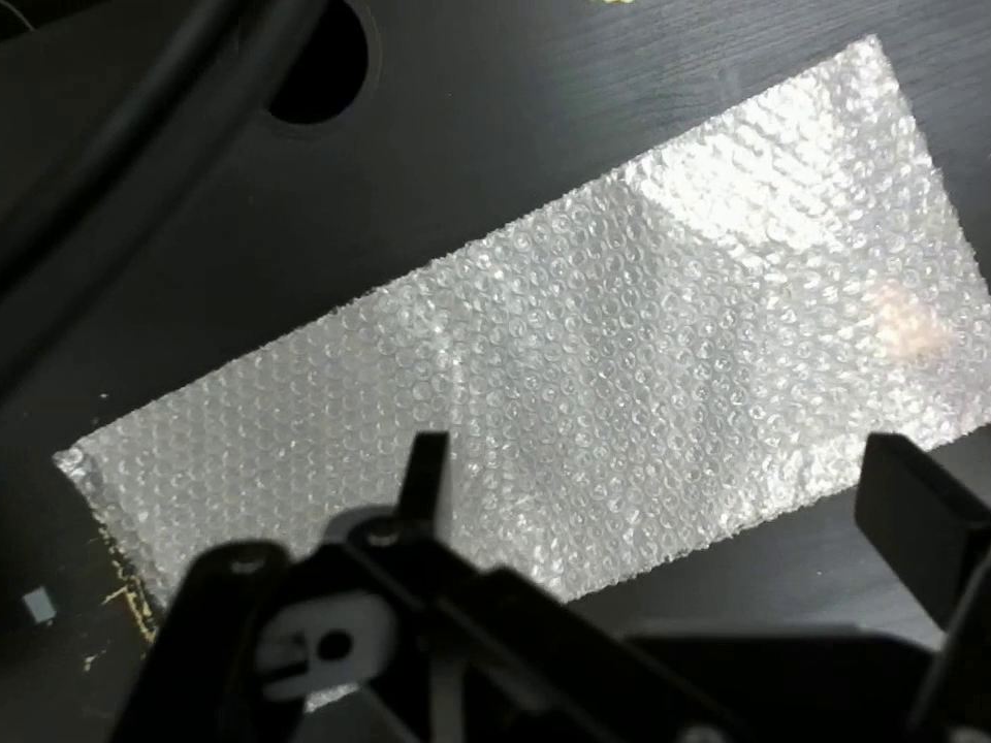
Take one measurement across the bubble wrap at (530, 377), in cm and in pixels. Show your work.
Actual size ~ 21.7 cm
Endpoints: (463, 246), (632, 577)
Size in the image = sqrt((632 - 463)**2 + (577 - 246)**2) = 372 px
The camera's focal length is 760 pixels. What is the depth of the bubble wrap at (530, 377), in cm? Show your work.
Depth = focal length * actual size / size in the image = 760 * 21.7 / 372 = 44.3 cm
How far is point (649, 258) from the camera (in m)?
0.418
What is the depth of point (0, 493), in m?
0.469
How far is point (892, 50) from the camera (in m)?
0.399
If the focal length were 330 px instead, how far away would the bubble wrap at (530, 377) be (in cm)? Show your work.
Depth = focal length * actual size / size in the image = 330 * 21.7 / 372 = 19.2 cm
